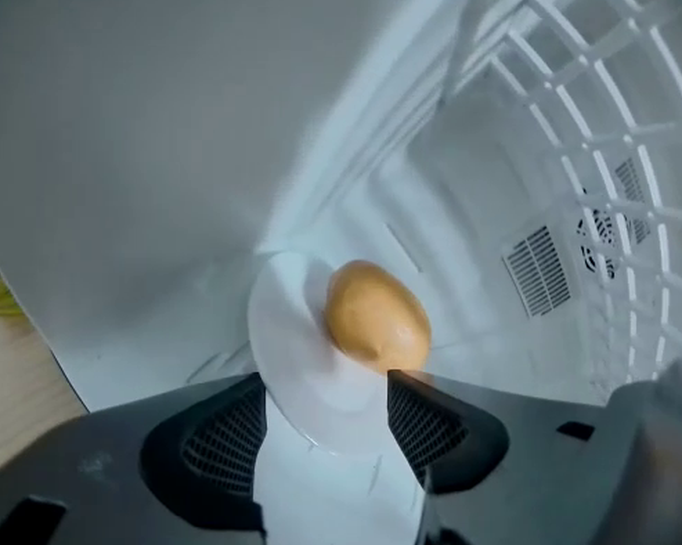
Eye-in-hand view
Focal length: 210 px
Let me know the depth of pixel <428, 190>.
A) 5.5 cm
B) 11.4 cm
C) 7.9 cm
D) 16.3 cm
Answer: D) 16.3 cm
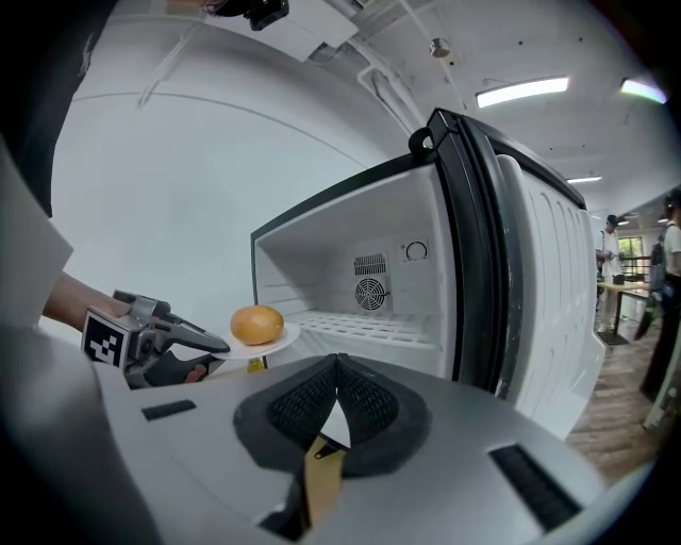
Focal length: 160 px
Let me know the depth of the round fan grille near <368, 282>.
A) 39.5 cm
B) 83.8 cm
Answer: A) 39.5 cm
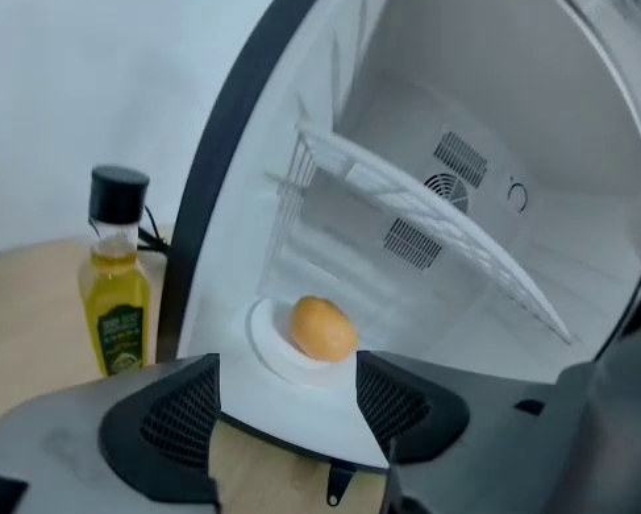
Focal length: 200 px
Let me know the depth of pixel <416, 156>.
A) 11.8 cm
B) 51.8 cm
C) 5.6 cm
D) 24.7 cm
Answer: D) 24.7 cm
